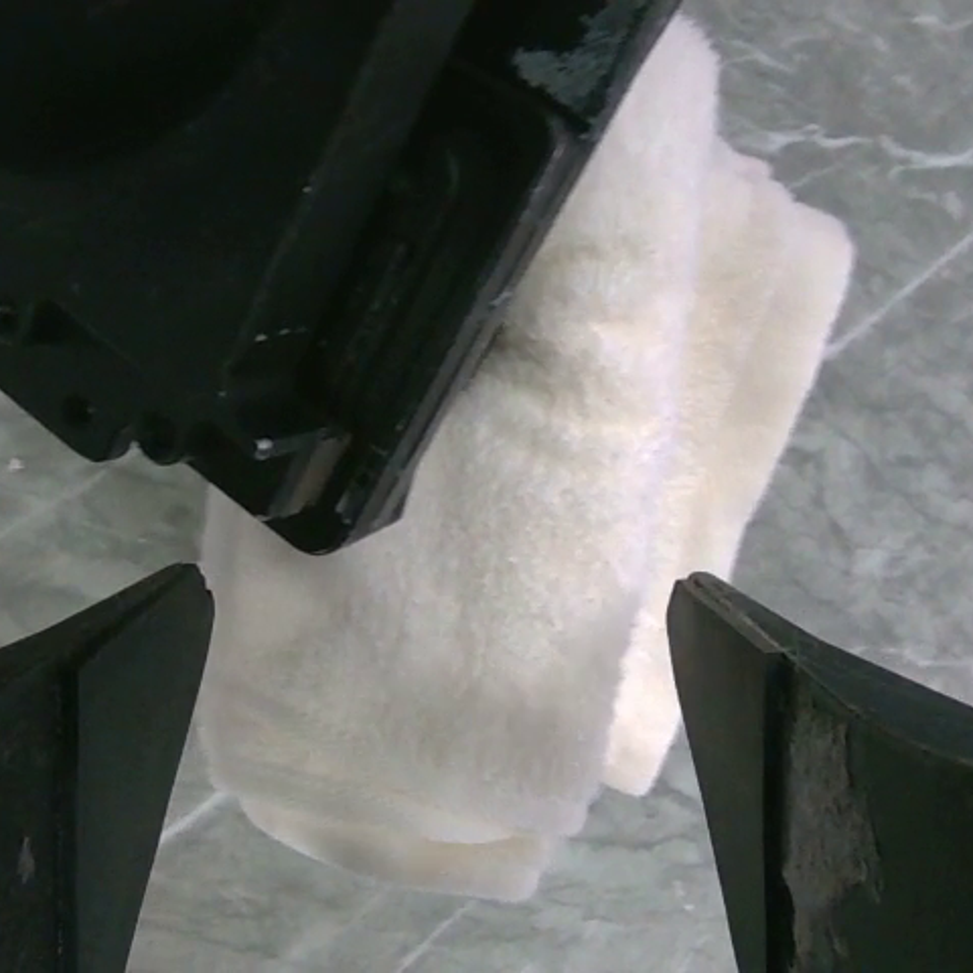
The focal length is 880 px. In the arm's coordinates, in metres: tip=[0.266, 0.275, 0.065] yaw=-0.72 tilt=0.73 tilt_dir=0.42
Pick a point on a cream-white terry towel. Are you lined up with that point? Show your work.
Cream-white terry towel: pixel (434, 694)
Spot straight below the gripper: (422, 577)
Gap right in the picture ≈ 0.002 m
Gap up in the picture ≈ -0.022 m
Picture right, in the arm's axes = (cos(yaw), sin(yaw)) = (cos(-0.72), sin(-0.72)) = (0.752, -0.659)
Picture up, in the arm's axes = (-sin(yaw), cos(yaw)) = (0.659, 0.752)
Move = gap right × picture right + gap up × picture up = 0.002 × (0.752, -0.659) + (-0.022) × (0.659, 0.752) = (-0.013, -0.018) m
Target = tip + move = (0.266, 0.275) + (-0.013, -0.018) = (0.253, 0.257) m
Distance to move = √((-0.013)² + (-0.018)²) = 0.022 m
Lined up (within 0.02 m)? 0.022 ≥ 0.02, so no
